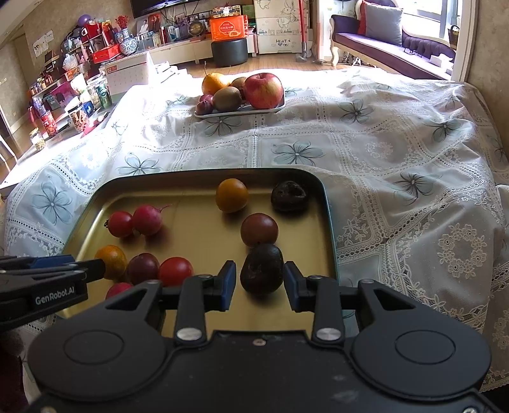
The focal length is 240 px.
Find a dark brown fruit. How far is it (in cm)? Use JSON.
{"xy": [258, 228], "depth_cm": 22.8}
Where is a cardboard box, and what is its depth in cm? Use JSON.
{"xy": [232, 28], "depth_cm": 198.6}
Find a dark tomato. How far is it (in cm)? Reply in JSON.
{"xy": [175, 268], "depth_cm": 20.6}
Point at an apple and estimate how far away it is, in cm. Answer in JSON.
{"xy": [264, 91], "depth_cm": 40.0}
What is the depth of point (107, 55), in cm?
218.9
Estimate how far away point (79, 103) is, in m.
0.785
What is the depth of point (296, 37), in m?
2.300
